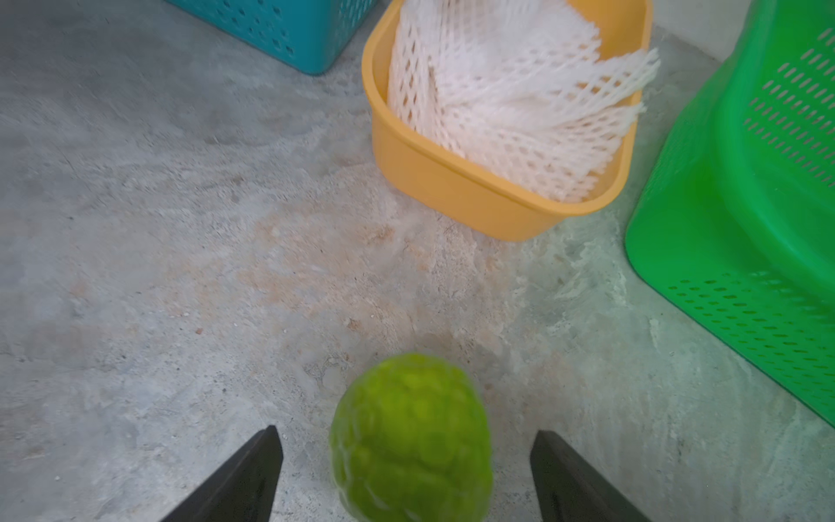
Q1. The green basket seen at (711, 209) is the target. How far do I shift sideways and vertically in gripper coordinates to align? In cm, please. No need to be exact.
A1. right 17 / up 5

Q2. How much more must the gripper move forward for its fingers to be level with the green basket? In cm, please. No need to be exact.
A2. 10

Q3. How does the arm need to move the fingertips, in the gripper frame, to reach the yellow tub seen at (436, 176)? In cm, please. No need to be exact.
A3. right 2 / up 6 / forward 12

